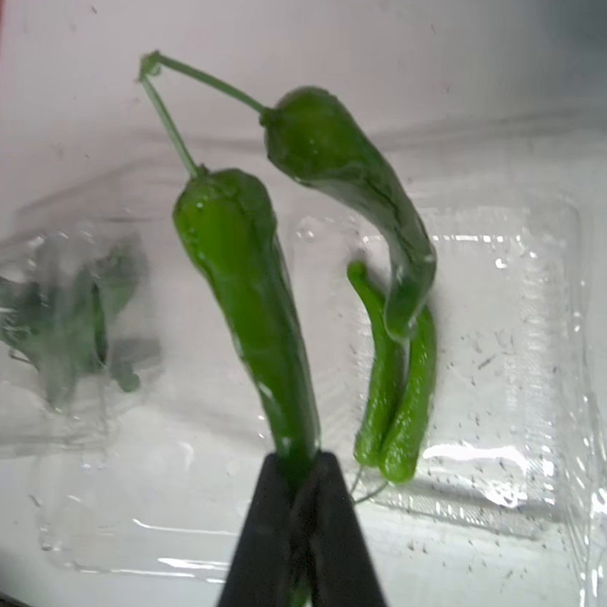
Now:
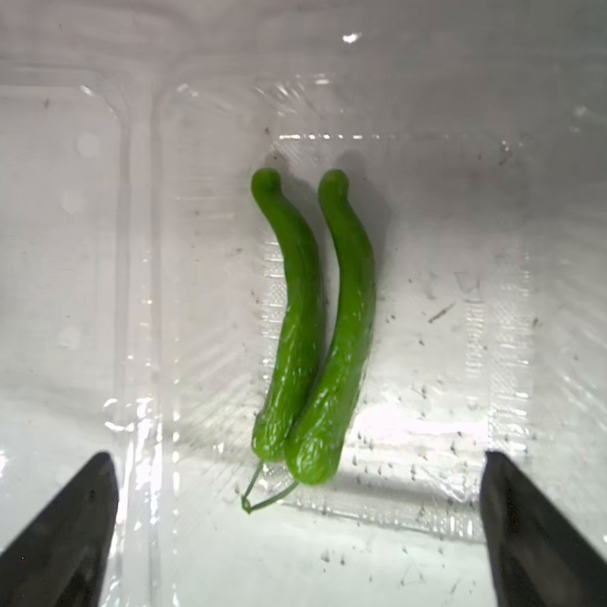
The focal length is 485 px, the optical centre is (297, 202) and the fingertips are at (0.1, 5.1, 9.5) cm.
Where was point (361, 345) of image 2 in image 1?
[428, 383]
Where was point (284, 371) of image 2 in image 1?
[374, 401]
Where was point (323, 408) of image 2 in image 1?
[402, 426]
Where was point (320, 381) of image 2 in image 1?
[399, 408]
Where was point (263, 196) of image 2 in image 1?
[355, 279]
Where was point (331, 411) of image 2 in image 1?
[408, 428]
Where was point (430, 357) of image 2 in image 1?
[480, 394]
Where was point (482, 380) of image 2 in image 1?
[519, 412]
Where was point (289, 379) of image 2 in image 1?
[377, 406]
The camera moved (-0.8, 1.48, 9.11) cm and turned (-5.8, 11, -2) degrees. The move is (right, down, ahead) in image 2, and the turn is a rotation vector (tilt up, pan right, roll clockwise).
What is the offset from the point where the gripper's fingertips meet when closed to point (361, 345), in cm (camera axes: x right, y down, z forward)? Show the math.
Same point in image 1: (428, 383)
Lens distortion: small
Without the rotation = (428, 383) rotated by (5.8, -11, 2) degrees = (324, 327)
Disparity in x = 324 − 361 = -37 px
Pixels from centre = 324 − 297 = 27 px
Depth = (focal length × move right − pixels from centre × move ahead) ÷ disparity = (485 × (-0.8) − 27 × 9.11) ÷ (-37) = (-388 − 245.97) ÷ (-37) = -633.97 ÷ (-37) = 17.1 cm
Right of the camera ≈ 2.3 cm
Down from the camera ≈ 4.7 cm
From the fingertips = (right, down, depth) − fingertips = (2.3, 4.7, 17.1) − (0.1, 5.1, 9.5) = (2.2, -0.4, 7.6) cm
Would the fingertips close on that exact spot? no
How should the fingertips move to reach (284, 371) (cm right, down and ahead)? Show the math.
Same point in image 1: (374, 401)
Lens distortion: small, but non-square pixels can throw off triangulation
Depth by eye ≈ 17.2 cm
Right of the camera ≈ -0.5 cm
Down from the camera ≈ 5.6 cm
From the fingertips = (right, down, depth) − fingertips = (-0.5, 5.6, 17.2) − (0.1, 5.1, 9.5) = (-0.6, 0.5, 7.7) cm
Would the fingertips close on that exact spot? no
